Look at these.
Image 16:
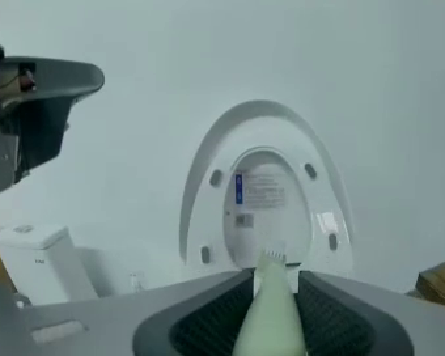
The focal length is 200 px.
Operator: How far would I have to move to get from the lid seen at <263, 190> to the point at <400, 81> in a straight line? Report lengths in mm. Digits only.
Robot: 601
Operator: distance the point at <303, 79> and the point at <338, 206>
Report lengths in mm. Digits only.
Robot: 373
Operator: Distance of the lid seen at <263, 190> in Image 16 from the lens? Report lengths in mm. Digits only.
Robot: 506
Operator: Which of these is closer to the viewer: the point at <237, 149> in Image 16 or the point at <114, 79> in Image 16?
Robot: point at <237, 149> in Image 16
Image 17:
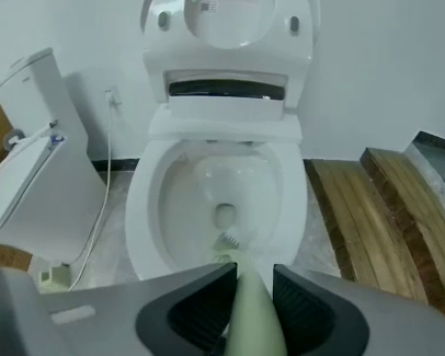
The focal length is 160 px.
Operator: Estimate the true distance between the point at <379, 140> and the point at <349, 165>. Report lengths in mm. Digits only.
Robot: 237
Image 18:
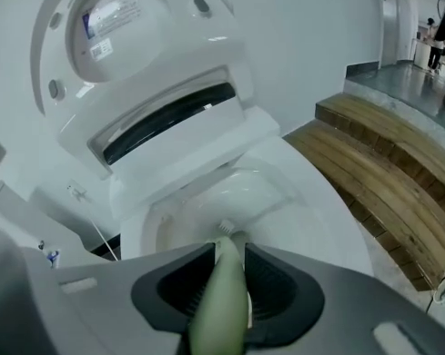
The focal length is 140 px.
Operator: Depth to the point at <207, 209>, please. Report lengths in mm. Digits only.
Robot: 373
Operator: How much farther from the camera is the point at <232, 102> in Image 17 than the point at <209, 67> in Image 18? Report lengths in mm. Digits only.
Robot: 187
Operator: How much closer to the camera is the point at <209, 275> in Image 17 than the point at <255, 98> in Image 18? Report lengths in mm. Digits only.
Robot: 415
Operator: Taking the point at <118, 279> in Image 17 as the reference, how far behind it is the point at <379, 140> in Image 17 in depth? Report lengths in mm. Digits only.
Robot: 88
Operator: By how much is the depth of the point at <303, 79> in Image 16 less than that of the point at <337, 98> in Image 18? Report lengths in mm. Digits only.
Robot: 133
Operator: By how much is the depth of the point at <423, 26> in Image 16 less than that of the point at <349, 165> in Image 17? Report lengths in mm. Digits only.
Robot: 365
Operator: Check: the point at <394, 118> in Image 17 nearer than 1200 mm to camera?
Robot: yes
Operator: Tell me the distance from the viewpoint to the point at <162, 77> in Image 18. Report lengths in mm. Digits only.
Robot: 186
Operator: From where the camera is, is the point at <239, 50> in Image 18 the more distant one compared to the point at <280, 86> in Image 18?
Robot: no
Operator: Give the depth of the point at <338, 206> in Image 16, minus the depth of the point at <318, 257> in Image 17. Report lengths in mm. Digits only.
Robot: -134
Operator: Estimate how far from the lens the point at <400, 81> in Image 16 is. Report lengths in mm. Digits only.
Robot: 444
